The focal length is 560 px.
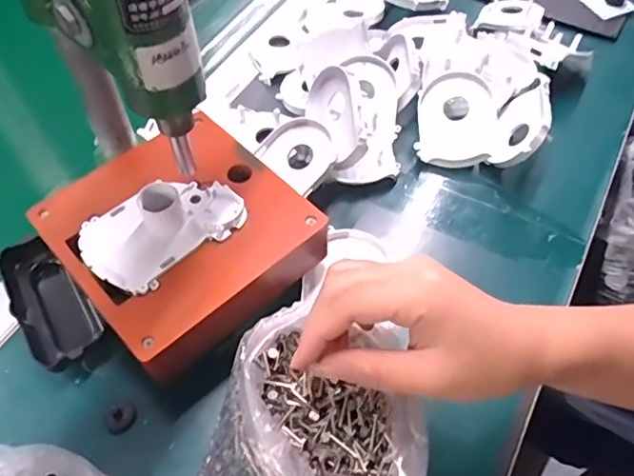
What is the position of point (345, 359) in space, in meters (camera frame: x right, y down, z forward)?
(0.013, 0.058, 0.265)

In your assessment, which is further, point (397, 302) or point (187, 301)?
point (187, 301)

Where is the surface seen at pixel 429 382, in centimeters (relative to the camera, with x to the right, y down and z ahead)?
(5.2, 6.7, 25.9)

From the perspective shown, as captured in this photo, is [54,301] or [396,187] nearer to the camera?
[54,301]

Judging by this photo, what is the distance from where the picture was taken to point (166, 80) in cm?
28.0

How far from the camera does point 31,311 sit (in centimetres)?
40.3

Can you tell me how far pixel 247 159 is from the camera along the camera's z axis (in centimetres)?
41.0

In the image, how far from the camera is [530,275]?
442 millimetres

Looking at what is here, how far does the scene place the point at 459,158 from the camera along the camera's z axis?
49.0cm

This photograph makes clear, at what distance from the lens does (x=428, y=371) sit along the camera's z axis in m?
0.257

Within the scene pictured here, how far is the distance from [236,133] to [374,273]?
281mm

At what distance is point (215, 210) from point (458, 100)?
248 mm

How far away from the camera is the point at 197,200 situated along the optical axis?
38.9cm

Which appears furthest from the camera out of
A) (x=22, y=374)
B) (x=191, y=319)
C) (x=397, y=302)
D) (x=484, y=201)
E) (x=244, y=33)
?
(x=244, y=33)

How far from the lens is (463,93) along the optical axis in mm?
494

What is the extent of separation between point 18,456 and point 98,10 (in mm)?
260

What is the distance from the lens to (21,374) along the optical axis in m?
0.399

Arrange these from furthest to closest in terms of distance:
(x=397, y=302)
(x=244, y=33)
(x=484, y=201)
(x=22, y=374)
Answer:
(x=244, y=33) > (x=484, y=201) > (x=22, y=374) > (x=397, y=302)

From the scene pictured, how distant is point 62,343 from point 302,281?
0.584ft

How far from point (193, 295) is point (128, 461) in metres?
0.116

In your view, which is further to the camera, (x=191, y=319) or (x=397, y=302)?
(x=191, y=319)

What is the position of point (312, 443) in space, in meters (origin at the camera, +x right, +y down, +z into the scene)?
(-0.002, 0.106, 0.288)

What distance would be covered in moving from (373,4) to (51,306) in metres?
0.428
